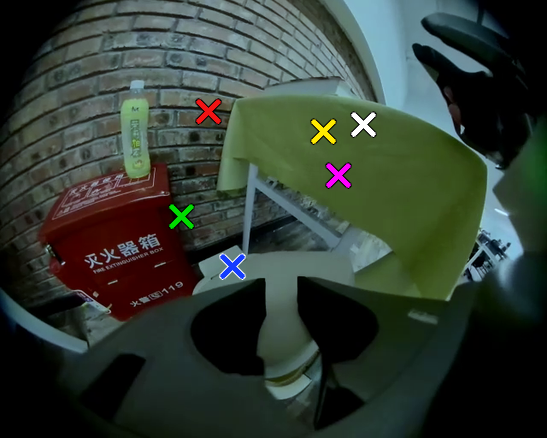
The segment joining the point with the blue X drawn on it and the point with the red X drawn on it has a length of 457 millimetres.
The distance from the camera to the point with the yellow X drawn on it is 181 millimetres.
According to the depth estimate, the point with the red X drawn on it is 311 millimetres from the camera.
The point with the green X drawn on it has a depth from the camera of 452 millimetres.
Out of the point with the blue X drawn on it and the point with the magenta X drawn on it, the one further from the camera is the point with the blue X drawn on it.
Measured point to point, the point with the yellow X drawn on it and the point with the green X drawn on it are 552 millimetres apart.
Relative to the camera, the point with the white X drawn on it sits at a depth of 136 millimetres.
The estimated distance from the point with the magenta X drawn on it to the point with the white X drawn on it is 86 millimetres.
